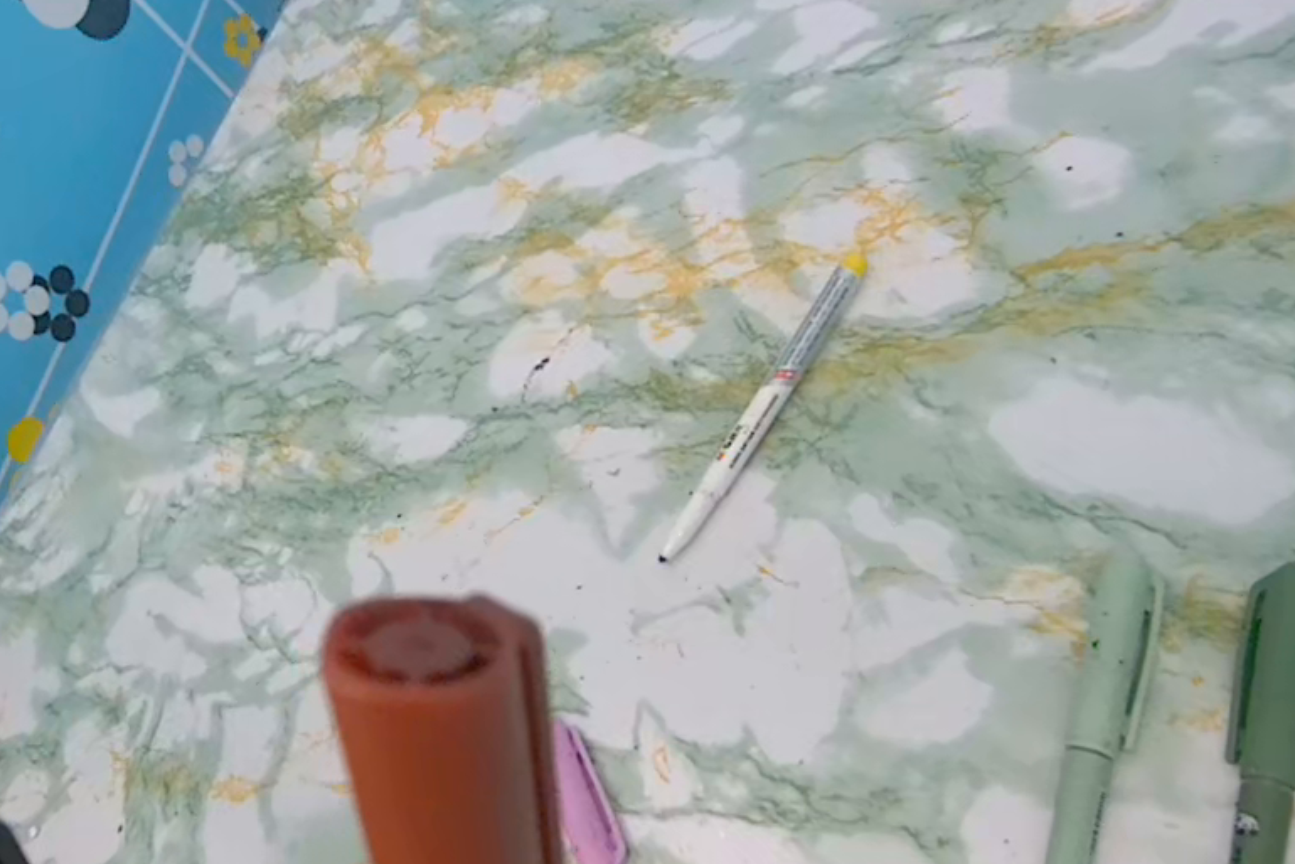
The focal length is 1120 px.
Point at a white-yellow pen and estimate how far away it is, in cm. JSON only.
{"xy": [758, 410], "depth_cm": 41.3}
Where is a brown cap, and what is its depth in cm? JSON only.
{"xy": [435, 848], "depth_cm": 7.3}
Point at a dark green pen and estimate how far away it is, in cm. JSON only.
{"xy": [1252, 848], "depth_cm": 28.4}
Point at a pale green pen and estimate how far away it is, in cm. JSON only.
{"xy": [1081, 810], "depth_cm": 30.6}
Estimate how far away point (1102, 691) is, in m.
0.32
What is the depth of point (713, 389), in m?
0.44
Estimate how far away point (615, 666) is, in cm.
40.8
